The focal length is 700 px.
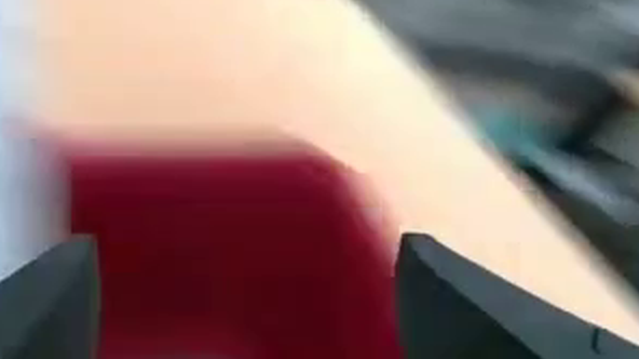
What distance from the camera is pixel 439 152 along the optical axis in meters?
1.064

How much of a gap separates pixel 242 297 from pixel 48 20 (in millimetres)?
552

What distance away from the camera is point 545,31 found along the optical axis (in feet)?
10.959

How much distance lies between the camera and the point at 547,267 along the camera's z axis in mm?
957

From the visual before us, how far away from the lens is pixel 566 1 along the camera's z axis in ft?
10.858

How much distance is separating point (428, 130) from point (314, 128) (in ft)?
0.689

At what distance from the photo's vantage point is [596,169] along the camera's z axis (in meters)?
2.372

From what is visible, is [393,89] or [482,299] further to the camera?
[393,89]

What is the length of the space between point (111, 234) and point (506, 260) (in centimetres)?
56.8

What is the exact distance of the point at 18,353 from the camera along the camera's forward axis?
0.212 feet

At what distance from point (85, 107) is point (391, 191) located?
16.09 inches

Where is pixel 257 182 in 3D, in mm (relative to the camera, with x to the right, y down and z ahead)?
(-51, 2, 560)

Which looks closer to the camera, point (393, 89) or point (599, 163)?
point (393, 89)

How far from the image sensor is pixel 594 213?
7.236 ft

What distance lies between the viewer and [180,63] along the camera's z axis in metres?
0.986

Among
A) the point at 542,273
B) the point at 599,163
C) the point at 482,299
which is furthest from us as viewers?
the point at 599,163

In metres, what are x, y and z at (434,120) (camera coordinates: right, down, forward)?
(0.173, -0.094, 1.152)

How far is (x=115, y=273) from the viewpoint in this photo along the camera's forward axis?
1.783 ft

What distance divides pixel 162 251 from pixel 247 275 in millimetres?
90

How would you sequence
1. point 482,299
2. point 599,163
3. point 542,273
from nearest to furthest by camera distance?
point 482,299
point 542,273
point 599,163

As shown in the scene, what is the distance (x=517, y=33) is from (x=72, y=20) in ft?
9.011

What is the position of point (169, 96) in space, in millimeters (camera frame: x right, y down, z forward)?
(-200, -111, 909)
